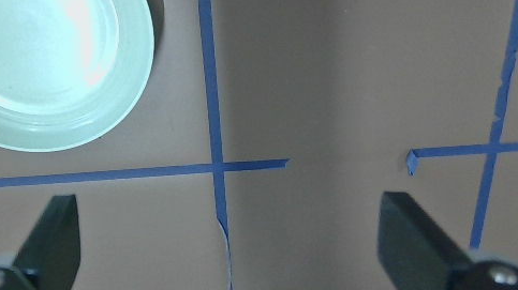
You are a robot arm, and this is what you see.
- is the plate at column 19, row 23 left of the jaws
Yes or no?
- Yes.
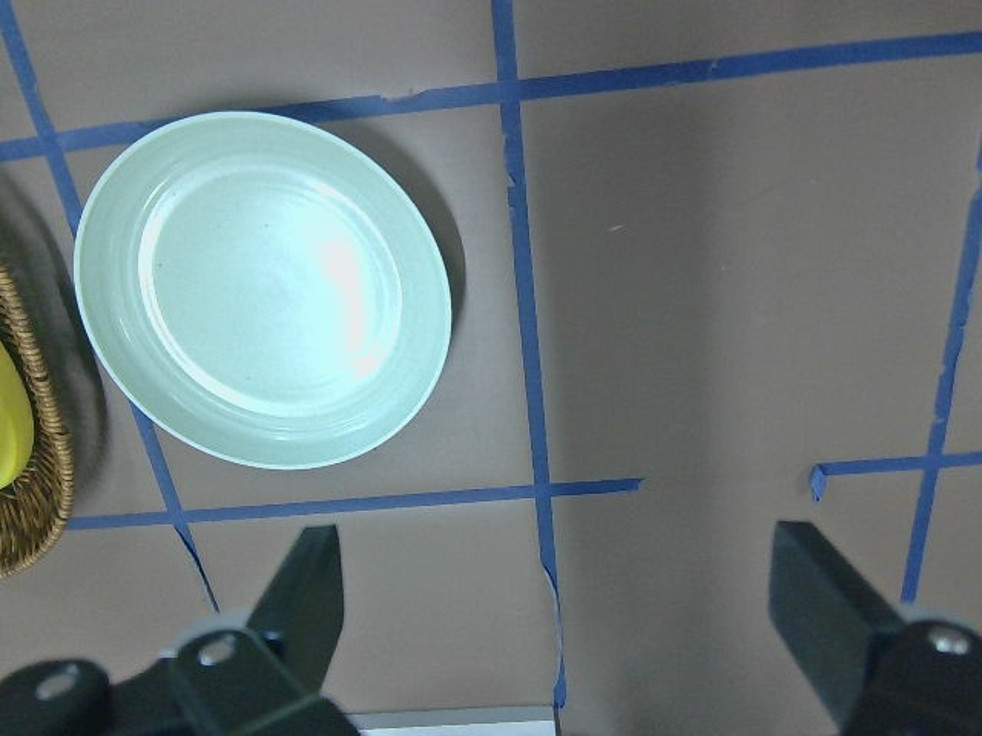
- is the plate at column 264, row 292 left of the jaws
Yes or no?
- Yes.
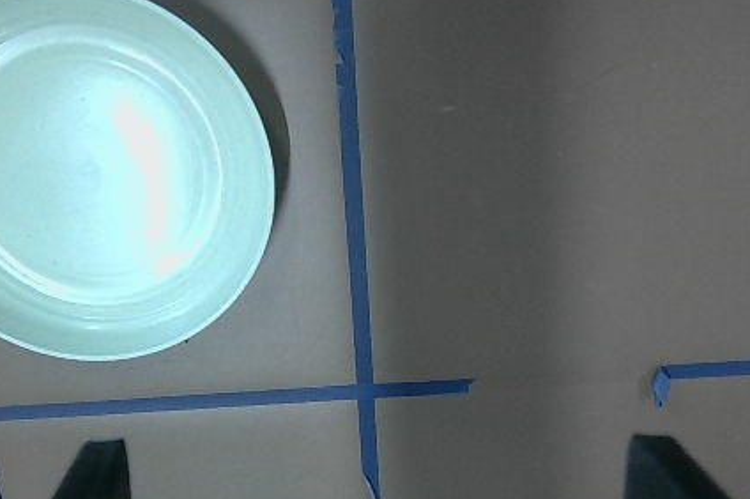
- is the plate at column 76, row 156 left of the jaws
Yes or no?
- Yes.
